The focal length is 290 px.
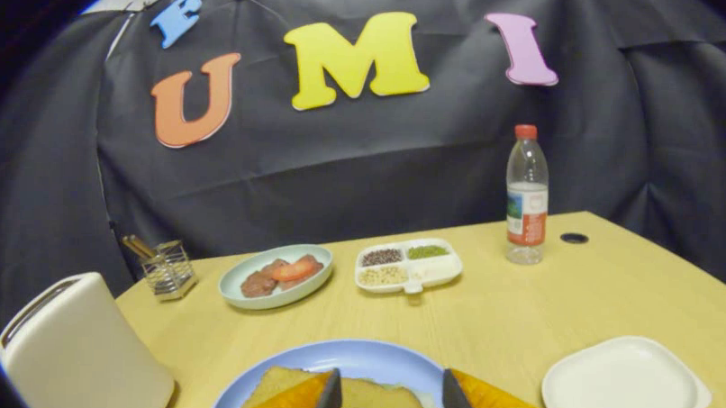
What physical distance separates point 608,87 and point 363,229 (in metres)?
0.913

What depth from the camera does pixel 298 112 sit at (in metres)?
0.710

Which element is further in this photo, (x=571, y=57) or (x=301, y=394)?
(x=571, y=57)

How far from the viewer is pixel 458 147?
699 millimetres

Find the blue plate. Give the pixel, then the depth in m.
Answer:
[358, 358], 0.226 m

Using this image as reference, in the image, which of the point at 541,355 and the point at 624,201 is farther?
the point at 624,201

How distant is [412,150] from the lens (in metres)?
0.708

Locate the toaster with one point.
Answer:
[79, 363]

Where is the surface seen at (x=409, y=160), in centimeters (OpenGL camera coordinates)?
(11.2, 12.6, -71.2)

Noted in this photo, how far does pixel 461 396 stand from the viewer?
9.2cm

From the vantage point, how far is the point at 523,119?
2.199 ft

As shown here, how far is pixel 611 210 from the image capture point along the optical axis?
662 millimetres

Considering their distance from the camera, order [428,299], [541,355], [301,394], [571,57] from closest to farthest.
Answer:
[301,394]
[541,355]
[428,299]
[571,57]

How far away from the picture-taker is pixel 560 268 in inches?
13.52

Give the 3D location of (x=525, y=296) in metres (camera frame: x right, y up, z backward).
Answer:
(0.199, -0.126, -0.299)

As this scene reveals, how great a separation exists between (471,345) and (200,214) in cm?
78.0

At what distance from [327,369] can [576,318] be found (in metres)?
0.274

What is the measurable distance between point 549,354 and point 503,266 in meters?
0.211

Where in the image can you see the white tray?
(620, 385)

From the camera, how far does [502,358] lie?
8.20 inches
